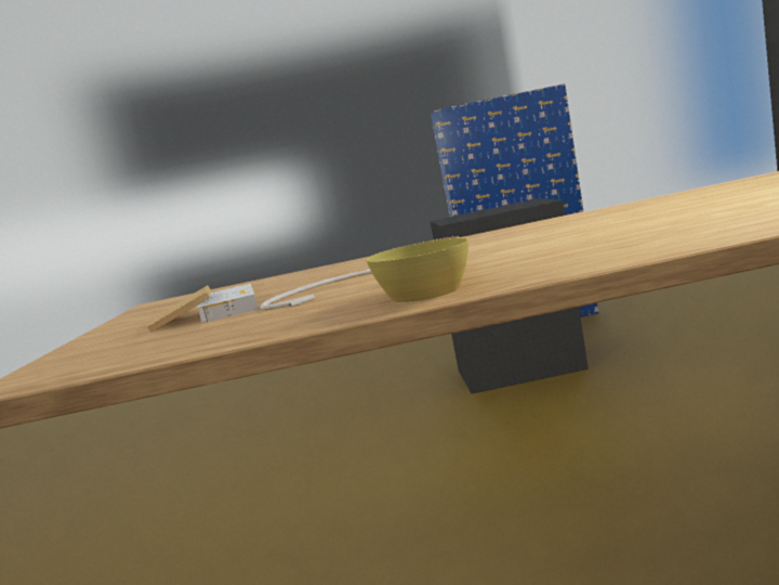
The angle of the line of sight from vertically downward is 80 degrees.
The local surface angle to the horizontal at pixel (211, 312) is 90 degrees.
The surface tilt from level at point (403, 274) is 71 degrees.
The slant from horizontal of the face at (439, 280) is 65 degrees.
